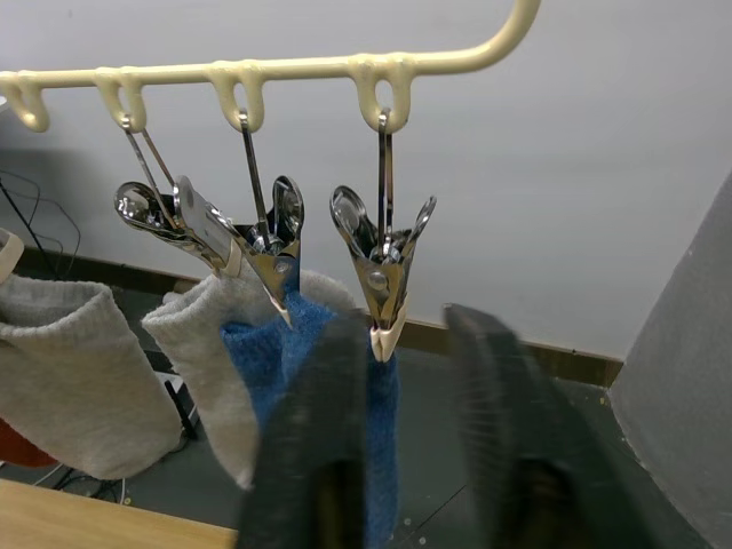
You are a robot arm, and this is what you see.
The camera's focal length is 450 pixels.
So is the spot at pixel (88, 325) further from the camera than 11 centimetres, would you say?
Yes
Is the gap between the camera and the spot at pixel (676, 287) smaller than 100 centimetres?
Yes
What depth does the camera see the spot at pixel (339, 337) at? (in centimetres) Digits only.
8.7
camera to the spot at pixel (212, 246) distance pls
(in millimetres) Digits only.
155
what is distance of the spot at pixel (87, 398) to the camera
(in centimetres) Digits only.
23.8
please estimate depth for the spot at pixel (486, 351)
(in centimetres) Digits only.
7.9
